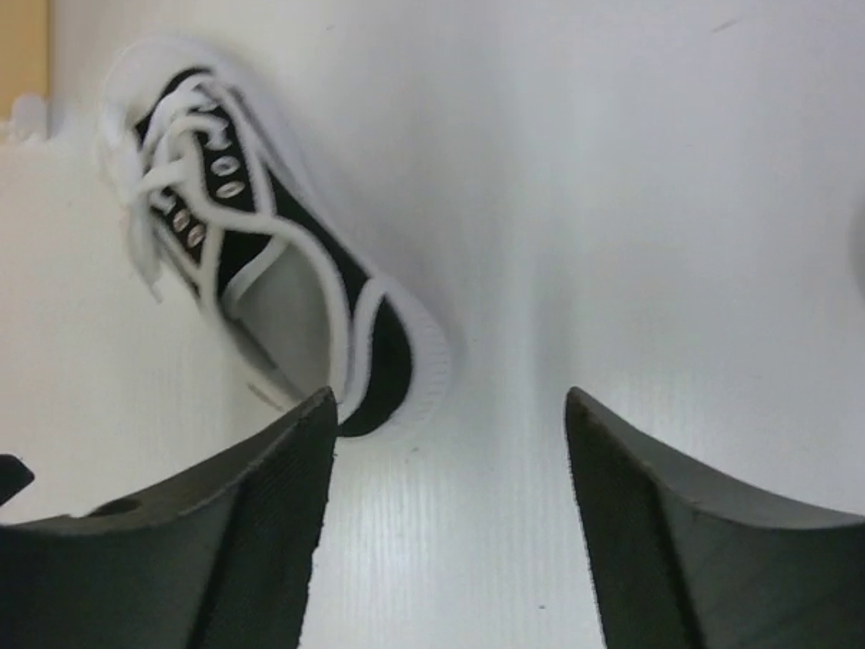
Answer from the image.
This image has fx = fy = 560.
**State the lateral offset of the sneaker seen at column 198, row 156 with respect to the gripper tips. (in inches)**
4.3 inches to the left.

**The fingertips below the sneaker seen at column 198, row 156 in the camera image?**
Yes.

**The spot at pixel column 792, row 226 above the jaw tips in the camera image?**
Yes.

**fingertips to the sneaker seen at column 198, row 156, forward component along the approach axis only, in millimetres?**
About 133 millimetres.

